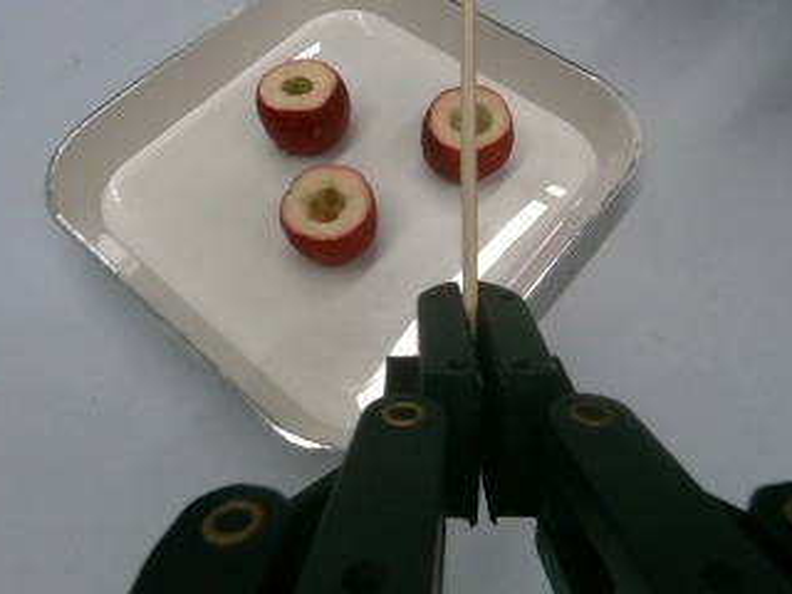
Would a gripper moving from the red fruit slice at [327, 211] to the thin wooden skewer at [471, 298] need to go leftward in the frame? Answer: No.
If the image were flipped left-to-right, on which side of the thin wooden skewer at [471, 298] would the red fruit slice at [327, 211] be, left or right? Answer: Right.
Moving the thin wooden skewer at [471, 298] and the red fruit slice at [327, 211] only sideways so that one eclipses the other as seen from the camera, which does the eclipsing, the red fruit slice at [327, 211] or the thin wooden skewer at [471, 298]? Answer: The thin wooden skewer.
